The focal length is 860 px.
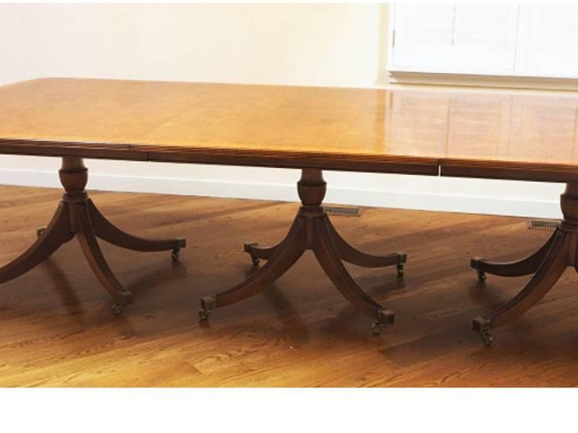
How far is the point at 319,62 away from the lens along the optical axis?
149 inches

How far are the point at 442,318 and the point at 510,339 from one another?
0.23m

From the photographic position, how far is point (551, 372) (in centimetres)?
242

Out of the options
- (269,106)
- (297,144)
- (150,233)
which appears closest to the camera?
(297,144)

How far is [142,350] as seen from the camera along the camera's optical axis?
2531 millimetres

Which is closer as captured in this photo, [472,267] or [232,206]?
[472,267]

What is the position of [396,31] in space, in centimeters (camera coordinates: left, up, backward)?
(-46, 79, -365)

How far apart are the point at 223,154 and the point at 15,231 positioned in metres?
1.61

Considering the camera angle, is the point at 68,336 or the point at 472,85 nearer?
the point at 68,336

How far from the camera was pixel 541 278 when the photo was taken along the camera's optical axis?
2.60m

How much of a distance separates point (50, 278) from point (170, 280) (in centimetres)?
42

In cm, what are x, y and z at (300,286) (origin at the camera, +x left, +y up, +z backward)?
(-4, -24, -299)

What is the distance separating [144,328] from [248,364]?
400mm

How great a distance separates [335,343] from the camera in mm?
2572

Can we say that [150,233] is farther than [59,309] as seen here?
Yes

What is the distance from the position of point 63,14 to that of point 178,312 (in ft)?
6.08

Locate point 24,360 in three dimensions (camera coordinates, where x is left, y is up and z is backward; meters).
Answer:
(0.75, -0.41, -2.47)

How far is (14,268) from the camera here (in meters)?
2.91

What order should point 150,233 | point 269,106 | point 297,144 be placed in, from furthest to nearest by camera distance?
point 150,233 → point 269,106 → point 297,144

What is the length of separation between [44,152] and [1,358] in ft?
2.00

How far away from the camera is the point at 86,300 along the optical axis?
2.88 m

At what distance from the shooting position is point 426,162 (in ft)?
7.04

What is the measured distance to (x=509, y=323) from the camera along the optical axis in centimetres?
273
